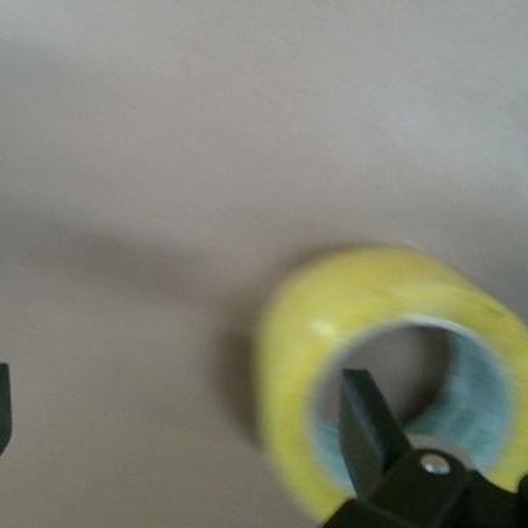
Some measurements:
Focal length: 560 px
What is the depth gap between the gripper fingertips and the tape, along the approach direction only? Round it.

roughly 6 cm

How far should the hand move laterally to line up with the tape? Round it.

right: 13 cm

